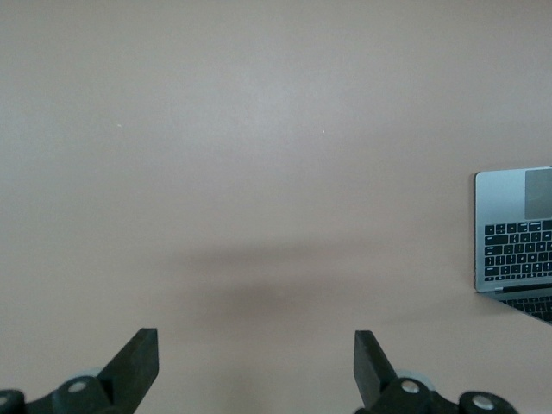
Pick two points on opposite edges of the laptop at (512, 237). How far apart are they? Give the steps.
Actual span ≈ 22.4 cm
Edge pixels: (512, 169), (512, 306)
Span in the image = 306 − 169 = 137 px
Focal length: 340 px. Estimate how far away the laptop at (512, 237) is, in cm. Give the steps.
Depth = focal length × actual span / span in the image = 340 × 22.4 / 137 = 55.6 cm
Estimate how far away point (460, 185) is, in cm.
56.0
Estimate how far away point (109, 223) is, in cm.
55.2
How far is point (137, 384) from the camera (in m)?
0.128
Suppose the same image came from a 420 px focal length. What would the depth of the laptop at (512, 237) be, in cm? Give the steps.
Depth = focal length × actual span / span in the image = 420 × 22.4 / 137 = 68.7 cm
